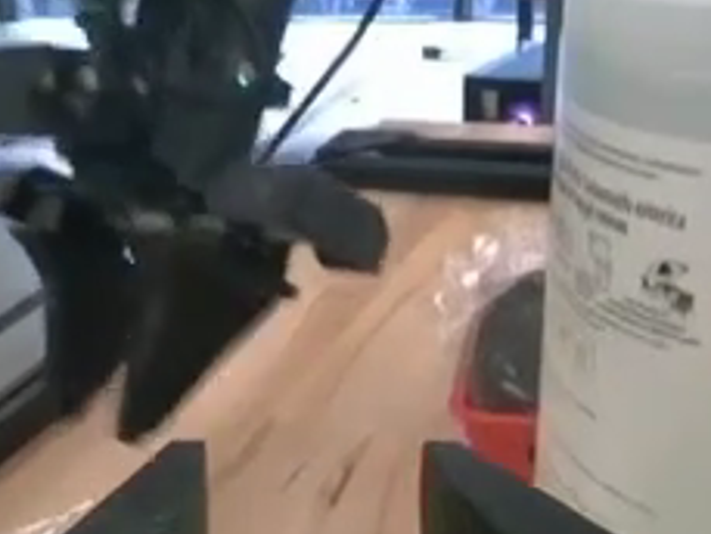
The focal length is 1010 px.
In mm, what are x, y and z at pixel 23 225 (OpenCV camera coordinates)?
(-125, -16, 368)

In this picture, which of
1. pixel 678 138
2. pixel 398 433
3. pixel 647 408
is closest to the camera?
pixel 678 138

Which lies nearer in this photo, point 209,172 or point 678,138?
point 678,138

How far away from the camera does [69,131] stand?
0.316 m

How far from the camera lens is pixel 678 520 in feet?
0.746

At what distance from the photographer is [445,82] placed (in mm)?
4359

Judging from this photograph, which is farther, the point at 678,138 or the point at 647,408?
the point at 647,408

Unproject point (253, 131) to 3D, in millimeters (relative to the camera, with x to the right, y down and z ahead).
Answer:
(-37, -47, 357)

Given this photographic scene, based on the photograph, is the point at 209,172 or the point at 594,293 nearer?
the point at 594,293

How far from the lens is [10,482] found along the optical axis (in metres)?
0.419

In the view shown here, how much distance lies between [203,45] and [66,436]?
20.6 centimetres

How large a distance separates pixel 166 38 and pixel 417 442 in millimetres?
206

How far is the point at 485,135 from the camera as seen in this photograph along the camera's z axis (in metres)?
0.866

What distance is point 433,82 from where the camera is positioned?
14.345 ft

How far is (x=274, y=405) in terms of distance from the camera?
474 mm

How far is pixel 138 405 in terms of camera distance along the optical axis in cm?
33.5

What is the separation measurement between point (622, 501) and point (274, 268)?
146 mm

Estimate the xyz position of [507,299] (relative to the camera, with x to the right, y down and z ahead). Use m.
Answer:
(0.054, 0.012, 0.378)

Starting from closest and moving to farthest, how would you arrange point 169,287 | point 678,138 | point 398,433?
point 678,138 → point 169,287 → point 398,433

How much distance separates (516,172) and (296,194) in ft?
1.504

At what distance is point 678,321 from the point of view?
213mm

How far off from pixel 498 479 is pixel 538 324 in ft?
0.922

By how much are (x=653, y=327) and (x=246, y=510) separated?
0.226 meters
